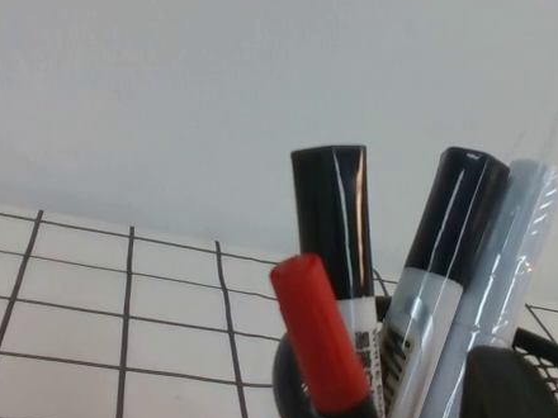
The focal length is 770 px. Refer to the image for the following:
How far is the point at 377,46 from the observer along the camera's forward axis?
1.357ft

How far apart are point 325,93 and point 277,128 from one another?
3.2cm

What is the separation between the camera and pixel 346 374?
0.424 ft

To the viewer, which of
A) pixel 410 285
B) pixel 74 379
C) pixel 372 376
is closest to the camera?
pixel 372 376

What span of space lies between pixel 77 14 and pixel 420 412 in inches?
11.34

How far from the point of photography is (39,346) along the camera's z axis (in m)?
0.313

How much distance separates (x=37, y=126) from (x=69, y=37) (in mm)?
50

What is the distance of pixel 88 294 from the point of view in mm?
362

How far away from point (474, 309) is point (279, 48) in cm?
25.8

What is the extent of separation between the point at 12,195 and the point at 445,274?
0.305 meters

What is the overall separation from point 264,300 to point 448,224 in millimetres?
232

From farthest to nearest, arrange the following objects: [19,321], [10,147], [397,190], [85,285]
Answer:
[397,190] → [10,147] → [85,285] → [19,321]

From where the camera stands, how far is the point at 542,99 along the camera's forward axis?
440 millimetres

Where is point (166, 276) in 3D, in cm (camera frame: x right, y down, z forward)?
(-5.9, 3.5, 39.8)

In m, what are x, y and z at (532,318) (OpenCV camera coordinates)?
(0.150, 0.066, 0.458)

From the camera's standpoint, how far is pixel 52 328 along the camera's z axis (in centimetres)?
32.7

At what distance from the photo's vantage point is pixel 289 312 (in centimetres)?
12.8

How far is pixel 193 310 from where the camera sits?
37.1 cm

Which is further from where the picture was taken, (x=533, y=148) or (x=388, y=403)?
(x=533, y=148)

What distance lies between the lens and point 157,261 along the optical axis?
16.16 inches

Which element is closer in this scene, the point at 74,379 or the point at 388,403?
the point at 388,403

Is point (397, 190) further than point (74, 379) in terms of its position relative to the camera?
Yes

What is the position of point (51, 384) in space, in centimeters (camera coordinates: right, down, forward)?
(-8.7, 6.7, 29.2)
